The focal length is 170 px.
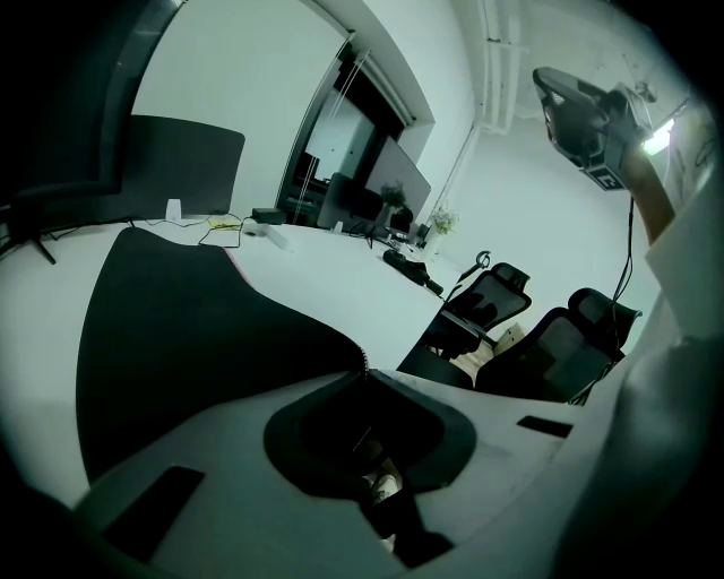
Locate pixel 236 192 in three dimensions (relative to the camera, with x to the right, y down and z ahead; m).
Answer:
(-0.505, -0.394, 0.554)

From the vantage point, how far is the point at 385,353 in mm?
251

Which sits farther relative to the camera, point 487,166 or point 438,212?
point 487,166

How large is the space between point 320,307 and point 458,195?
2.76 m

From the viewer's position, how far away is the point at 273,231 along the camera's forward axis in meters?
0.43

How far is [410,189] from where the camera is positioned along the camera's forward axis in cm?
85.6

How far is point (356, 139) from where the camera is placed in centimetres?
94.9

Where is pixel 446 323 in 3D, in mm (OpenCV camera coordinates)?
(536, 220, 992)

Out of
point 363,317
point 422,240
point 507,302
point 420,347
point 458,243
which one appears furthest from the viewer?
point 458,243

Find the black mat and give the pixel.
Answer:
[191, 329]

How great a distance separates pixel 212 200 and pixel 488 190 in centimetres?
291.9

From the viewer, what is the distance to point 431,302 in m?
0.52

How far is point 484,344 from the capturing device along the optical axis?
231.7cm

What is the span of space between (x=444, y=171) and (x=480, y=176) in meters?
0.80

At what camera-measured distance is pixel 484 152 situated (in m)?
1.74

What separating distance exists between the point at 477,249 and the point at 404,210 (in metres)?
1.86

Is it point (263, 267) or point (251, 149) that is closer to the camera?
point (263, 267)

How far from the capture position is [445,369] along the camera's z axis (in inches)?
28.76
